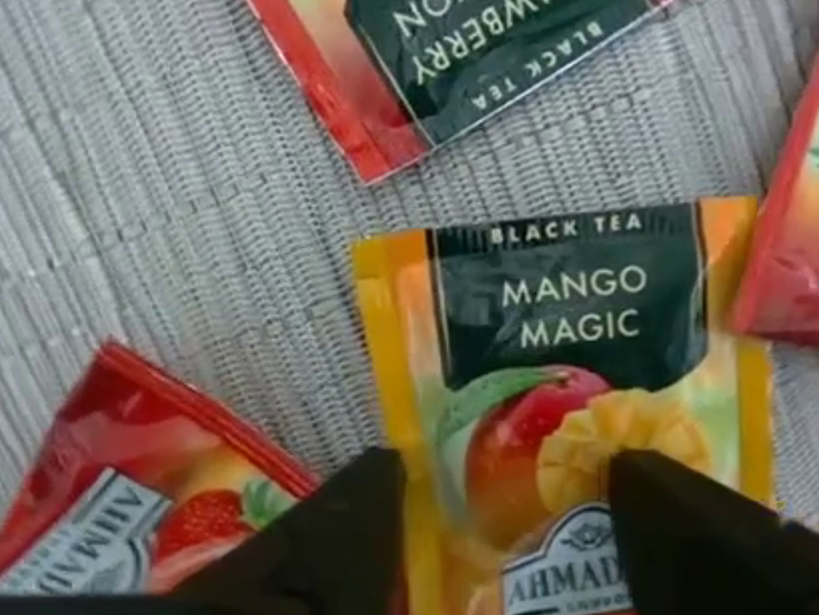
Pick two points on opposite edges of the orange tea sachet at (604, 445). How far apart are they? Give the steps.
Real size ≈ 5.7 cm
Edge pixels: (407, 466), (767, 428)
Size in the image = √((767 - 407)² + (466 - 428)²) = 362 px
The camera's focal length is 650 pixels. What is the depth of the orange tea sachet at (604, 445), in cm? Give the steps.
Distance = focal length × real size / size in the image = 650 × 5.7 / 362 = 10.2 cm
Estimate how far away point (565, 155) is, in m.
0.10
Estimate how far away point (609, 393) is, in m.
0.10
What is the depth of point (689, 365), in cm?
10.0
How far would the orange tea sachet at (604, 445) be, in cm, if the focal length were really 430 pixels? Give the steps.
Distance = focal length × real size / size in the image = 430 × 5.7 / 362 = 6.8 cm
